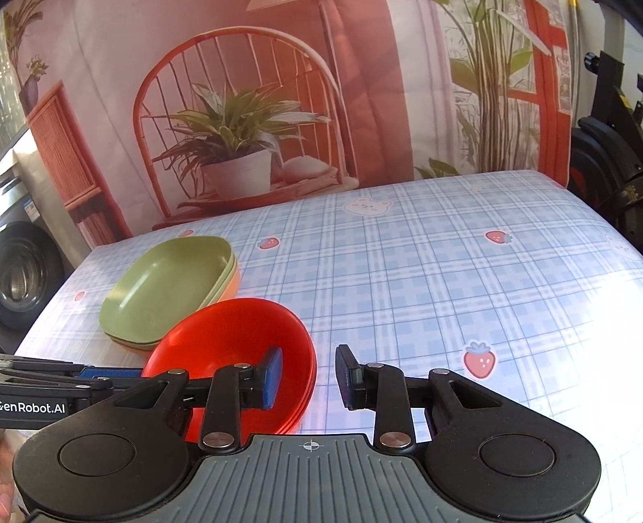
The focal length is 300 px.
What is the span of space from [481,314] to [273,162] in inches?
18.27

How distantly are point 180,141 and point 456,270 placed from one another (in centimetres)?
53.8

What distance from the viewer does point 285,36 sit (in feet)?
1.248

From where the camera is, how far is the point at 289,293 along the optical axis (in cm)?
30.1

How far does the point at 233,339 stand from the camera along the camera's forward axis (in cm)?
19.9

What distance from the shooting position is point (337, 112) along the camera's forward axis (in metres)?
0.479

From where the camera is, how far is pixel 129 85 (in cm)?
42.4

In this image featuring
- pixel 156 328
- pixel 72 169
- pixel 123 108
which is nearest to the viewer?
pixel 156 328

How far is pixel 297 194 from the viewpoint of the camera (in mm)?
588

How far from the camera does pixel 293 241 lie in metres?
0.373

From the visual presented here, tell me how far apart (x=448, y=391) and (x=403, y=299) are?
189 millimetres

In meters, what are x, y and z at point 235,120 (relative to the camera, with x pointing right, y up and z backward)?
(-0.132, 0.296, -0.487)

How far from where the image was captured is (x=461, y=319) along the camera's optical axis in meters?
0.222

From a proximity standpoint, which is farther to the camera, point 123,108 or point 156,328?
point 123,108

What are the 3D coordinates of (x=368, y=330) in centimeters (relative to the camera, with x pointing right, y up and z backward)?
(5.0, -4.1, -24.1)

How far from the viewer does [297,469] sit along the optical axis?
0.048 m

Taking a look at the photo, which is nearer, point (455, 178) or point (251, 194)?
point (455, 178)

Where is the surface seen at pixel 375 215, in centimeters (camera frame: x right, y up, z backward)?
(8.8, 8.5, -37.7)

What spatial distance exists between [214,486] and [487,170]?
26.25 inches

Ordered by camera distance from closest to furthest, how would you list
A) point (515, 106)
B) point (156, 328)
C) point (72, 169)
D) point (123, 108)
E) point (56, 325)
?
point (156, 328)
point (56, 325)
point (515, 106)
point (123, 108)
point (72, 169)

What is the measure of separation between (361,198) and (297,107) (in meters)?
0.215

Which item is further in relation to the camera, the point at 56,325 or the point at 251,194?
the point at 251,194

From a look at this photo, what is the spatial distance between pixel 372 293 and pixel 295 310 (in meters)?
0.073
